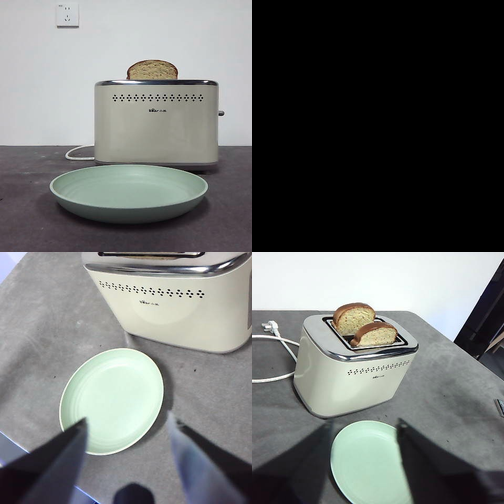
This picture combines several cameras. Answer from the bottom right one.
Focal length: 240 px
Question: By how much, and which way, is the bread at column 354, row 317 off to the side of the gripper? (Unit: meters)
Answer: Left by 0.024 meters.

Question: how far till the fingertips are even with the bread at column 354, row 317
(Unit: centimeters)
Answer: 38.9 centimeters.

